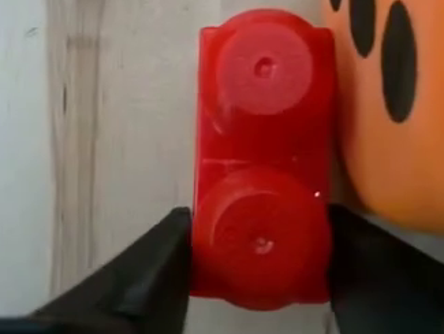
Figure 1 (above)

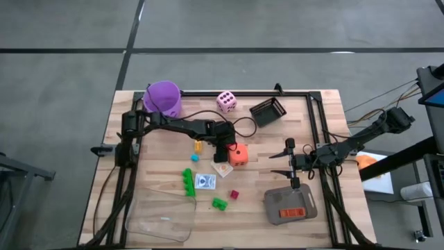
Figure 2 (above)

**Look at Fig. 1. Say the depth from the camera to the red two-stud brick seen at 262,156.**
9.0 cm

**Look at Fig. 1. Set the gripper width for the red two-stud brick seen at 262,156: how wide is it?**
2.8 cm

